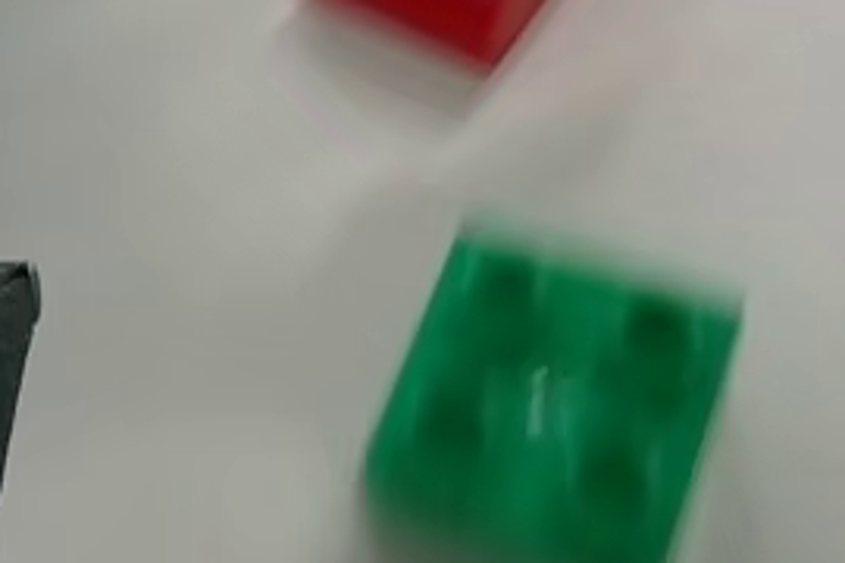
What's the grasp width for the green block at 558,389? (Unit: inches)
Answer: About 1.3 in.
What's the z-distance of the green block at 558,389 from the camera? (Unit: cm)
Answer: Maybe 12.7 cm.
